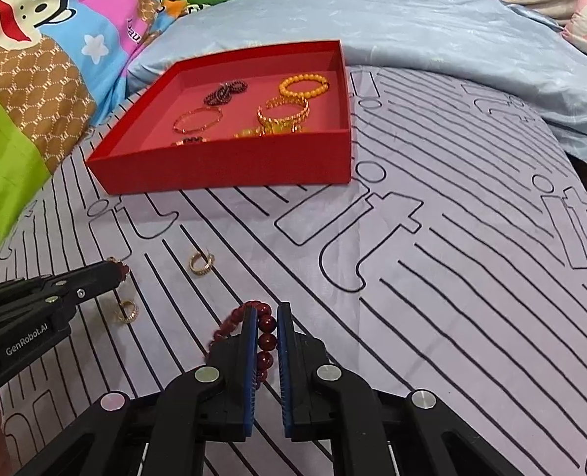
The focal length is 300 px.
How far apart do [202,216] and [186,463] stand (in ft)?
0.668

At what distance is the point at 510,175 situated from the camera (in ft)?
0.734

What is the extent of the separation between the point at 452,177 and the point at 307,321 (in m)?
0.169

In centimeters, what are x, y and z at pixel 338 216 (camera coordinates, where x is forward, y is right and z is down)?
(21.8, 3.2, -1.5)

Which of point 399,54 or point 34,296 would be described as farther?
point 399,54

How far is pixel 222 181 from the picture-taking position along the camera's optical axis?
0.802 feet

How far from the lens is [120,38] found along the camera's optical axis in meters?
0.430

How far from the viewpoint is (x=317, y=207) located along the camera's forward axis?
225mm

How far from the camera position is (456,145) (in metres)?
0.253

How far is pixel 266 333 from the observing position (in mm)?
121

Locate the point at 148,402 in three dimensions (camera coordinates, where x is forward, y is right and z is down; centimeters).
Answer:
(6.8, -3.9, 4.5)

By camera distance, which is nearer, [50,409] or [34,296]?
[34,296]

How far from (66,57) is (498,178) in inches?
23.54

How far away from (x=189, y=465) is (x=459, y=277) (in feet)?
0.600

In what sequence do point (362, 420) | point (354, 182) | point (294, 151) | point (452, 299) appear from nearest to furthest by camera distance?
1. point (362, 420)
2. point (452, 299)
3. point (294, 151)
4. point (354, 182)

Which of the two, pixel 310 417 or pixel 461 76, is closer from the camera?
pixel 310 417

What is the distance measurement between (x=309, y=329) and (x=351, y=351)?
0.028 meters

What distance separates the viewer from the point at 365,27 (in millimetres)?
412

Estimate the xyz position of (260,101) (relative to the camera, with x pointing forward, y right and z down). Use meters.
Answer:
(0.339, -0.037, -0.164)

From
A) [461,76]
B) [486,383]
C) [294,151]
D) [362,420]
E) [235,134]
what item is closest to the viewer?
[362,420]

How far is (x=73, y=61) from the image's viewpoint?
337mm

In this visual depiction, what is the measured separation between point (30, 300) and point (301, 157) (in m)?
0.194

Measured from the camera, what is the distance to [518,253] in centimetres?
17.7
